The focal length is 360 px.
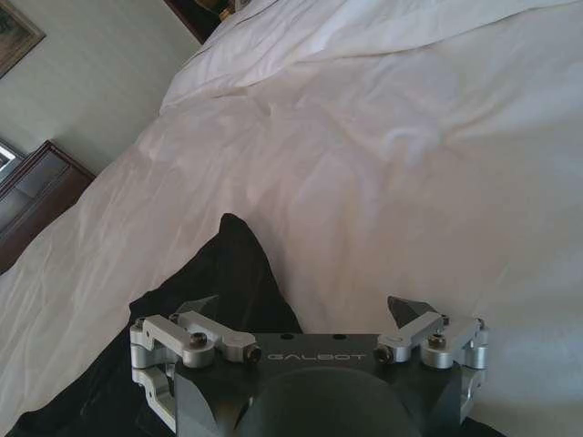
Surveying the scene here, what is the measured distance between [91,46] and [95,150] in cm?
85.6

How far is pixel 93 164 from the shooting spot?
3.142m

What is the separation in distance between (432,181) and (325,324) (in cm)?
13.0

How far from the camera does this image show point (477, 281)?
0.192m

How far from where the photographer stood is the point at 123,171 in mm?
1093

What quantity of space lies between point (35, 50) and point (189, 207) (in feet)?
10.440

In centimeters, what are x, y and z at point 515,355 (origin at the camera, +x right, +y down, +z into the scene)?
(10.4, 6.1, 16.1)

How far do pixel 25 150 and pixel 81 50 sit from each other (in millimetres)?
945

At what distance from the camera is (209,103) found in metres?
0.900

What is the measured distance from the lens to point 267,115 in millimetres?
561

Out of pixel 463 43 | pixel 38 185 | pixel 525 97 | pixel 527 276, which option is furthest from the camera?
pixel 38 185

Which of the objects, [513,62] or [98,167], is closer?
[513,62]

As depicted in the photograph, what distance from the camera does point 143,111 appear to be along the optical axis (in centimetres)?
325.0

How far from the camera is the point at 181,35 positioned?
10.710 feet

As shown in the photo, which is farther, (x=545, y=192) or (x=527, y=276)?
(x=545, y=192)

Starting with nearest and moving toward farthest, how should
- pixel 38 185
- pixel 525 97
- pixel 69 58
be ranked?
pixel 525 97, pixel 38 185, pixel 69 58

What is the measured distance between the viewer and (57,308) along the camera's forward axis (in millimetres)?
610

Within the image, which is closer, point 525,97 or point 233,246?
point 525,97

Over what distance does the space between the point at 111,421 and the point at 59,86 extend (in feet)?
11.021

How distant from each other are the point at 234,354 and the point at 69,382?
391mm

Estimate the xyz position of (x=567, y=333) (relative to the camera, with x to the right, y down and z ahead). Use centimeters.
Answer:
(12.1, 4.8, 15.3)

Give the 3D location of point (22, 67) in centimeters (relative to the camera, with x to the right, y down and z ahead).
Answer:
(-206.6, -120.6, 276.6)

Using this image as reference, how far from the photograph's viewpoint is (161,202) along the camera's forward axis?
0.629 meters
